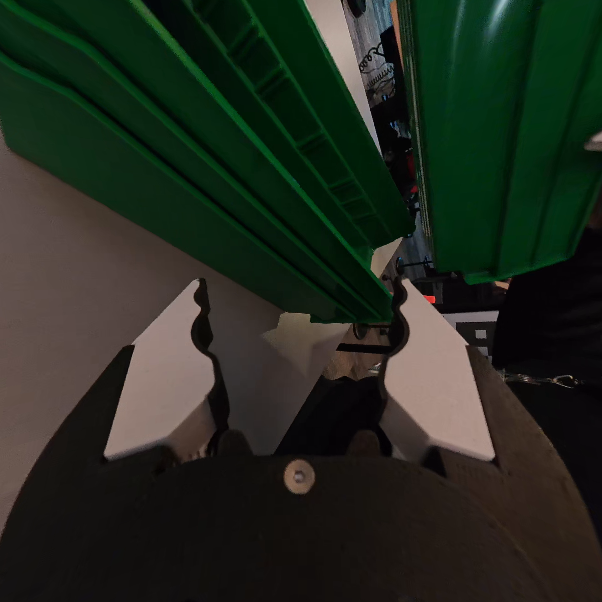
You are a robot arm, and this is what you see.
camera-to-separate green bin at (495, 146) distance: 159 mm
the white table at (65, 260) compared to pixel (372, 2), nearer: the white table at (65, 260)
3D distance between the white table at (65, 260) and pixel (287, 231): 153 mm
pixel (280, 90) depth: 168 mm
